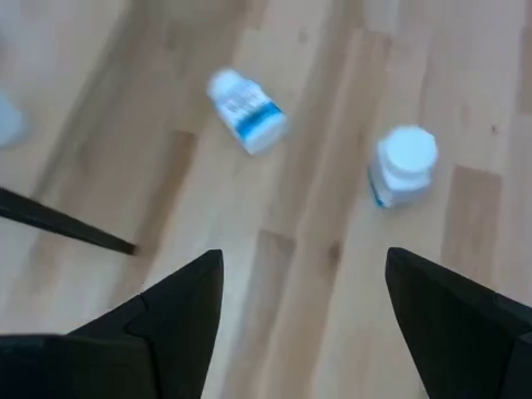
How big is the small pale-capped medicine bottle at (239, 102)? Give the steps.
Real size ≈ 9.3 cm
Edges: (216, 74), (274, 142)
Size in the image = √((274 - 216)² + (142 - 74)²) = 89 px
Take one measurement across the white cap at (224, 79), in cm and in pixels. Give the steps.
Real size ≈ 3.6 cm
Edges: (207, 92), (235, 72)
Size in the image = √((235 - 207)² + (92 - 72)²) = 34 px
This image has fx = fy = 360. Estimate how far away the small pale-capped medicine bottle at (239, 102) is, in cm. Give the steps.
Depth = focal length · real size / size in the image = 360 · 9.3 / 89 = 37.6 cm
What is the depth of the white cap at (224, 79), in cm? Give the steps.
Depth = focal length · real size / size in the image = 360 · 3.6 / 34 = 38.1 cm
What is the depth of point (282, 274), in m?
0.343
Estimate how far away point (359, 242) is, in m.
0.346
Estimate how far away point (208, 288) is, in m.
0.087
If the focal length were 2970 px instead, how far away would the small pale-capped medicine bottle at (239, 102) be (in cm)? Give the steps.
Depth = focal length · real size / size in the image = 2970 · 9.3 / 89 = 310.3 cm
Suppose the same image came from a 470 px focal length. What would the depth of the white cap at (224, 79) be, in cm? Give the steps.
Depth = focal length · real size / size in the image = 470 · 3.6 / 34 = 49.8 cm
